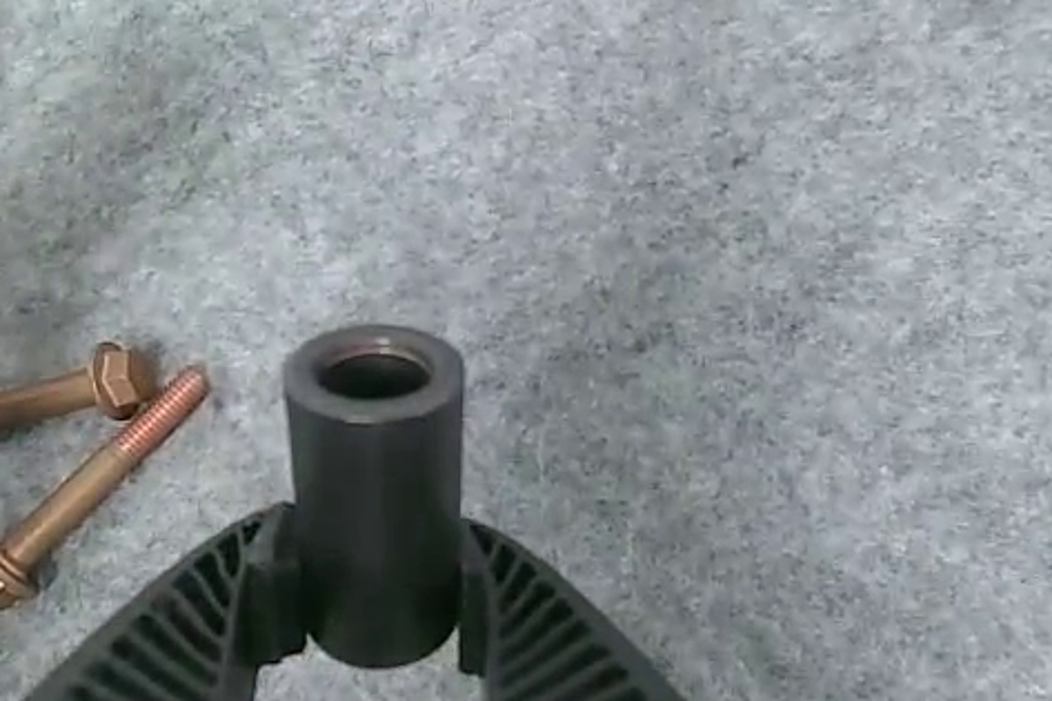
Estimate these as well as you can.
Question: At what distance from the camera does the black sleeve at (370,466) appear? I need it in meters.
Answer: 0.109 meters

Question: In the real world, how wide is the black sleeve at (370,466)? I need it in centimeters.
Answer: 1.9 centimeters

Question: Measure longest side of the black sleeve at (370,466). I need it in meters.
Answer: 0.042 meters

